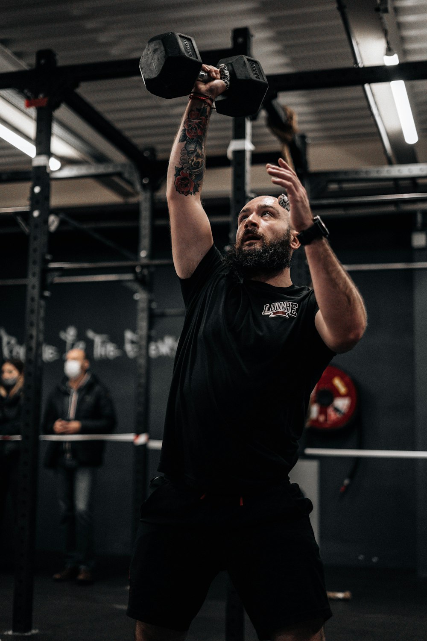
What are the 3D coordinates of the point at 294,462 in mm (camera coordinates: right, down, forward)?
(203, 354, 1656)

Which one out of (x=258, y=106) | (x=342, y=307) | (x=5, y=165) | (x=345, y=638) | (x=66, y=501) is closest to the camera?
(x=342, y=307)

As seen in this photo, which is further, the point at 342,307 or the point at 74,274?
the point at 74,274

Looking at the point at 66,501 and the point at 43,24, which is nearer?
the point at 43,24

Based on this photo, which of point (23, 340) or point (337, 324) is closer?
point (337, 324)

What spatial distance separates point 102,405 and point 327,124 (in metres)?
2.85

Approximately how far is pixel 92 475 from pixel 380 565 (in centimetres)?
248

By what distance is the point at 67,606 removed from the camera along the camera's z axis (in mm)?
3852

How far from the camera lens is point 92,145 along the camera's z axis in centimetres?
575

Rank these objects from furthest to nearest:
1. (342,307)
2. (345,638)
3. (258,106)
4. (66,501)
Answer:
1. (66,501)
2. (345,638)
3. (258,106)
4. (342,307)

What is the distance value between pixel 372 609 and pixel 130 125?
13.0 ft

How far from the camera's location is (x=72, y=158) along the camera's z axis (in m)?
6.03

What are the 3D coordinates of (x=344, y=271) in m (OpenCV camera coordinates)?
(0.29, -0.11, 1.47)

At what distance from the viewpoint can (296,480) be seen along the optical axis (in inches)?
178

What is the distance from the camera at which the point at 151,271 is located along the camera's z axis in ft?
15.1

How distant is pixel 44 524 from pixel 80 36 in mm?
4231

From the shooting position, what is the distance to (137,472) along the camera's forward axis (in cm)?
435

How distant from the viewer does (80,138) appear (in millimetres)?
5438

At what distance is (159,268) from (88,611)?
3332 millimetres

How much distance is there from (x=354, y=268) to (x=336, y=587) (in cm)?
224

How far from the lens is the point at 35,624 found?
340 cm

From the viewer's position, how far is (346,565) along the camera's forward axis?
5480mm

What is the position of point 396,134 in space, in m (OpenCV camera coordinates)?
(1.35, -1.38, 4.92)
